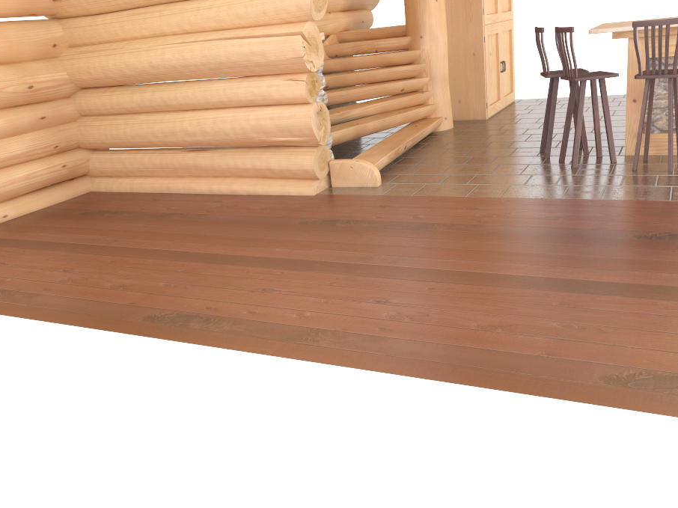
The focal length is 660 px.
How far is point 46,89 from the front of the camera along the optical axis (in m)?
7.23

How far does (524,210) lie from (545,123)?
7.28ft

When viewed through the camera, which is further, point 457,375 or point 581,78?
point 581,78

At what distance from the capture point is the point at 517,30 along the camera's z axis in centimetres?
1363

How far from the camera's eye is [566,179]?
6.11m

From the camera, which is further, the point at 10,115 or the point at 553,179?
the point at 10,115

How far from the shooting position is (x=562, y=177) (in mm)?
6170

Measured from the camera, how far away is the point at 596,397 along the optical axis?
2776 millimetres

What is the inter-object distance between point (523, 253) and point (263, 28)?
347 cm

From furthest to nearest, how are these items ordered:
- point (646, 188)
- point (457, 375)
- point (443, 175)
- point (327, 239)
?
point (443, 175) > point (646, 188) > point (327, 239) > point (457, 375)

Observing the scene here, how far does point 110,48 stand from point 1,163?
1665 millimetres

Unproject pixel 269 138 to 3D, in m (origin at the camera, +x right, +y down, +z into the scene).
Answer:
(-0.69, -1.15, 6.59)

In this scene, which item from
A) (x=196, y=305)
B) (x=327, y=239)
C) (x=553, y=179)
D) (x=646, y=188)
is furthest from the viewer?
(x=553, y=179)

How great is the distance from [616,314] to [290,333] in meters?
1.73

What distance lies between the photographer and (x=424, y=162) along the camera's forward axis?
24.4 feet

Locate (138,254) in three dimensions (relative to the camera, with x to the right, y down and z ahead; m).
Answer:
(-1.62, 0.01, 5.35)

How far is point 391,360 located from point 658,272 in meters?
1.79

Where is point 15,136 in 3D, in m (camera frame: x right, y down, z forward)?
(-3.45, -1.25, 7.07)

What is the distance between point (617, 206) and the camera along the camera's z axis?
5.19m

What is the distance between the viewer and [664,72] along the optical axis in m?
5.73

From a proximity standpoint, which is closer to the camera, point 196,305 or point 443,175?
point 196,305

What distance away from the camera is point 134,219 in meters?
6.44

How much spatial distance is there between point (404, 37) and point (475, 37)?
1.17 metres
